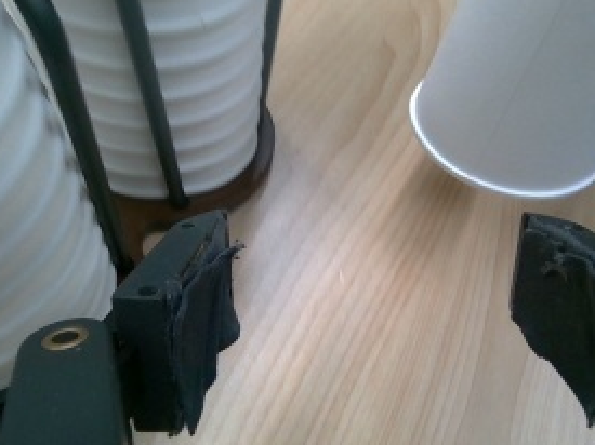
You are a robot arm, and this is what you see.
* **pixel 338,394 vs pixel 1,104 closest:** Pixel 1,104
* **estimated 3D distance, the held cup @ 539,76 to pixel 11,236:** 170 mm
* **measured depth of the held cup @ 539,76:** 162 mm
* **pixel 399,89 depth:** 293 mm
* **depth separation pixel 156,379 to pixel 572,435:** 113 mm
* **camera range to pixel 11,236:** 115 mm
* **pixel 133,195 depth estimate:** 211 mm
